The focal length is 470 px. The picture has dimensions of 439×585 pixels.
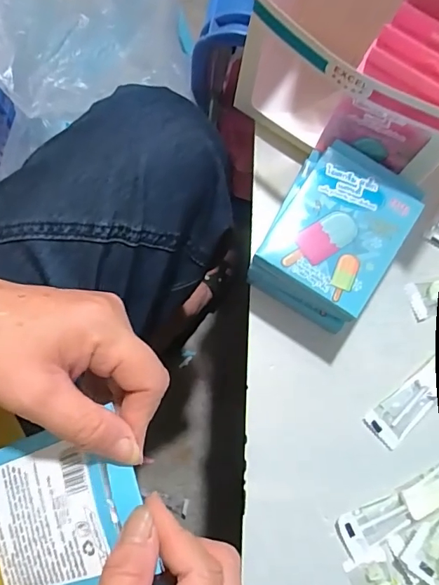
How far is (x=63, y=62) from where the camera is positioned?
0.55m

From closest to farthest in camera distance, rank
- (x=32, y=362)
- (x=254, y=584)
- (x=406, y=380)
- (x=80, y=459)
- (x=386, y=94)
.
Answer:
(x=32, y=362) → (x=80, y=459) → (x=386, y=94) → (x=254, y=584) → (x=406, y=380)

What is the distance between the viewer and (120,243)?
34.9 cm

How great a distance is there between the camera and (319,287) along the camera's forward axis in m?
0.32

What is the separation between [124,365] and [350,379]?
21.4cm

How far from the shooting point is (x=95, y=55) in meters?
0.55

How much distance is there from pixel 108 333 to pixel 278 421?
0.633 ft

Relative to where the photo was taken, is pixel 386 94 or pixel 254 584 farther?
pixel 254 584

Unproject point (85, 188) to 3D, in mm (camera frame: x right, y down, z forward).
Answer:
(-97, -75, 339)

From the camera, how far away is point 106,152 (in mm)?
337

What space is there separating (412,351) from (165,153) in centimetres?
24.7

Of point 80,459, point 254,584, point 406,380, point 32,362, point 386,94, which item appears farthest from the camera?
point 406,380

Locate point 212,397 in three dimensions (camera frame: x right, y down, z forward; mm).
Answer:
(-11, 175, 785)

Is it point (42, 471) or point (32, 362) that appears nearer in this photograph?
point (32, 362)

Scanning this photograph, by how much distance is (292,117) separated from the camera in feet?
1.39

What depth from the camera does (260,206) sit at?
15.87 inches

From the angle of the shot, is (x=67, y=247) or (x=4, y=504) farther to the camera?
(x=67, y=247)

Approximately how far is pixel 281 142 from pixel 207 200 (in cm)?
9.8

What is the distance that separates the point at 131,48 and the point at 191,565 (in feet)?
1.90

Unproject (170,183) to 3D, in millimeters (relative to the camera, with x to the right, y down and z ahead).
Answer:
(-36, -81, 347)

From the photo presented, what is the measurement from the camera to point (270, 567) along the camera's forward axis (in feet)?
1.10

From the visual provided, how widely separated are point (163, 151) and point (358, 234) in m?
0.15

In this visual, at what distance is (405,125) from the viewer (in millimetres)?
320
